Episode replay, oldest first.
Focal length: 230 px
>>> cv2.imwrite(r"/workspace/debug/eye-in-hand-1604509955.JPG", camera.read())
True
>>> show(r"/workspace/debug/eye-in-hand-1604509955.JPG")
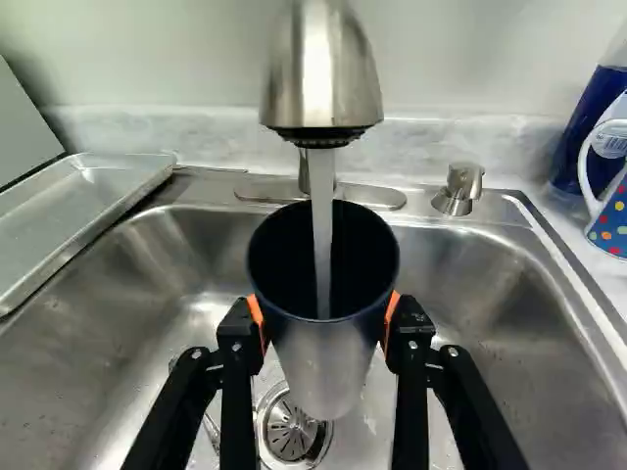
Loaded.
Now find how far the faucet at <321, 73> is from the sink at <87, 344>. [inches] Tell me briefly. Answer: 15.9 inches or so.
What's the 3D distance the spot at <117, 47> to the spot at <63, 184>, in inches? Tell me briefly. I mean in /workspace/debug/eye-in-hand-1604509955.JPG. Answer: I'd say 9.9 inches.
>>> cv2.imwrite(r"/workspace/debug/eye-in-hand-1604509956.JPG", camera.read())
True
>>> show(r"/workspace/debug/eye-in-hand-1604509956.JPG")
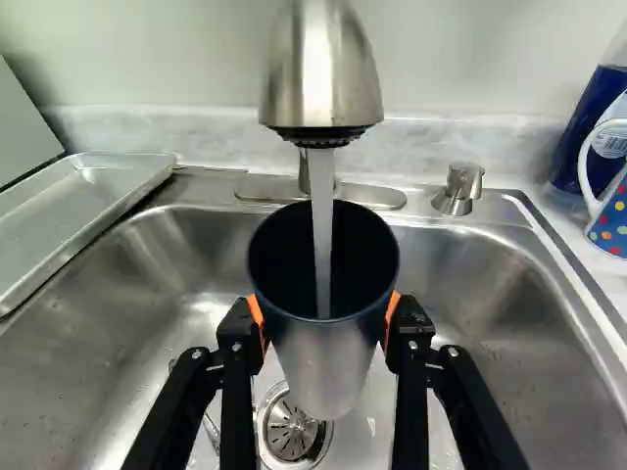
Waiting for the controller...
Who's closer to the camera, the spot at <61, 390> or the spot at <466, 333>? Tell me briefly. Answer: The spot at <61, 390> is closest.
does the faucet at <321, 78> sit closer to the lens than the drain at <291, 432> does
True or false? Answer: true
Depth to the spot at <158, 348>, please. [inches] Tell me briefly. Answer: 15.1 inches or so.
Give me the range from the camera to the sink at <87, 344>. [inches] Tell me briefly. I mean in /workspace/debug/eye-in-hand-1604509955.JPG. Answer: Roughly 11.3 inches.
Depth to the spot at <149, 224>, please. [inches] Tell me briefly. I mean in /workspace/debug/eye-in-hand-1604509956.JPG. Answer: Its depth is about 13.5 inches.
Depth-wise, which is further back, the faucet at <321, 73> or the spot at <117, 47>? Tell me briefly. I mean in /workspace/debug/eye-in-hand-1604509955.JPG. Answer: The farther one is the spot at <117, 47>.
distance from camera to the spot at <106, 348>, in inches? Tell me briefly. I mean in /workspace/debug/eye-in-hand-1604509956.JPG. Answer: I'd say 12.3 inches.
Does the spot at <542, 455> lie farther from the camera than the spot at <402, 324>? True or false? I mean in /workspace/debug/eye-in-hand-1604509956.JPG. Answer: true
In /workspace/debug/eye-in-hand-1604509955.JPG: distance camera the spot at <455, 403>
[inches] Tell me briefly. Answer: About 4.2 inches.
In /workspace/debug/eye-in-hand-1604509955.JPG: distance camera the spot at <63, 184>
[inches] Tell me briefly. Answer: Around 15.8 inches.
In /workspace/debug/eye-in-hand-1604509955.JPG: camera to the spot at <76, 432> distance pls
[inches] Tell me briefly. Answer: 10.9 inches from the camera.
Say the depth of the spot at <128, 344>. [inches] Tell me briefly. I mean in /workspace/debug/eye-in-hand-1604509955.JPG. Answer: Somewhere near 13.6 inches.
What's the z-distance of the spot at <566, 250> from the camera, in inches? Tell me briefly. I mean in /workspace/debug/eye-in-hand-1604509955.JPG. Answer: I'd say 10.7 inches.
